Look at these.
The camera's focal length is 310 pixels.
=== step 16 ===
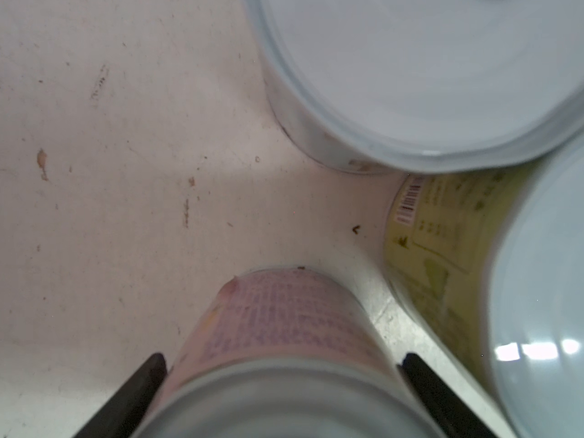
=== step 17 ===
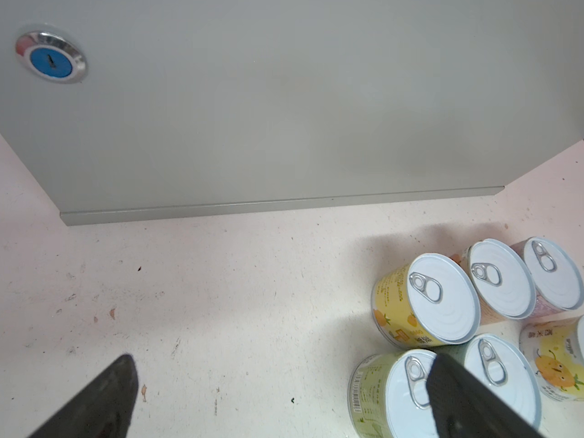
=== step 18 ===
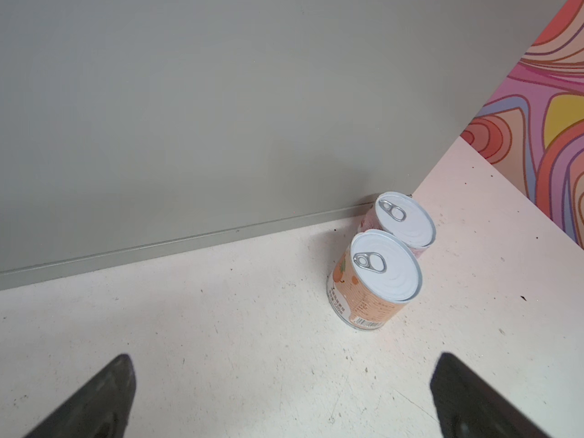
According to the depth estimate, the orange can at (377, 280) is 28.4 cm from the camera.
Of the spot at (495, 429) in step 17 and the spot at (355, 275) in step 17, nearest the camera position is the spot at (495, 429) in step 17.
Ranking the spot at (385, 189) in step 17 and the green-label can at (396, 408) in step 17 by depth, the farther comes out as the spot at (385, 189) in step 17.
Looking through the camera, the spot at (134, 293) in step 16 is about 11.8 cm away.
